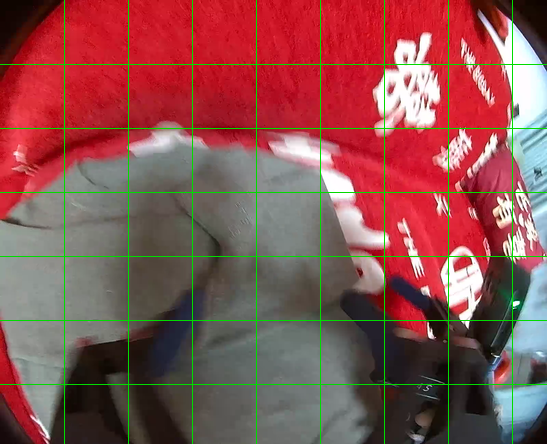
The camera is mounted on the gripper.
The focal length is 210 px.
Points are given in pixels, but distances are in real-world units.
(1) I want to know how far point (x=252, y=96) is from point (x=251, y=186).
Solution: That's roughly 102mm.
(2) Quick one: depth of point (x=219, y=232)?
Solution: I'd estimate 185mm.
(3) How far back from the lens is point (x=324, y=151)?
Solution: That's 325mm.
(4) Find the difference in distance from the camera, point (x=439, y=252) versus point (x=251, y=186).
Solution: Around 128mm, I think.
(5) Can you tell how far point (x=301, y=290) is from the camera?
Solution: Somewhere near 184mm.
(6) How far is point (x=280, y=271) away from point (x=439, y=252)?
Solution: Around 384mm, point to point.
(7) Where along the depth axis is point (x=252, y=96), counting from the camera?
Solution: Point (x=252, y=96) sits about 193mm away.
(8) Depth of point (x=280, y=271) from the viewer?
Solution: 186mm.
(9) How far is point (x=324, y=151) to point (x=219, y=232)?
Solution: Somewhere around 236mm.
